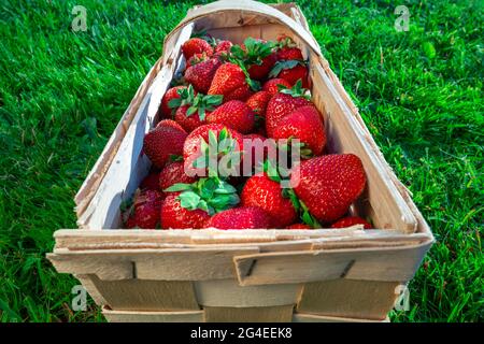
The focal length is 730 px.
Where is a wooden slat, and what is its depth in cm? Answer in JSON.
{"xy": [151, 262], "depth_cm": 33.7}
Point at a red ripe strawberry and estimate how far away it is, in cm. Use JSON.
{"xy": [329, 184], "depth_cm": 38.6}
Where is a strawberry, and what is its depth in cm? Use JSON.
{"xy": [197, 202], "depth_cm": 39.2}
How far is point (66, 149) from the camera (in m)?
0.573
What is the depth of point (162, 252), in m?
0.331
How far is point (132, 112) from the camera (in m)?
0.448
